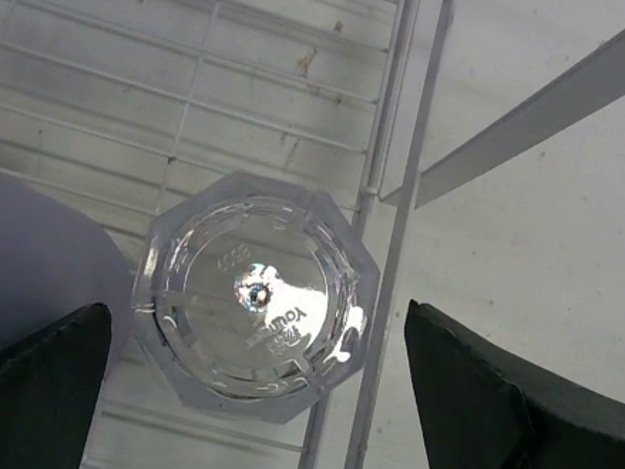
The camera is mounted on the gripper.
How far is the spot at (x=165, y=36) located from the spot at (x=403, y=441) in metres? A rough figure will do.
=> About 0.24m
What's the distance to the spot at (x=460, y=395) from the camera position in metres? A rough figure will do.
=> About 0.11m
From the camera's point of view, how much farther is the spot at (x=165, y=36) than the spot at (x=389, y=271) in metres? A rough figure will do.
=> About 0.11m
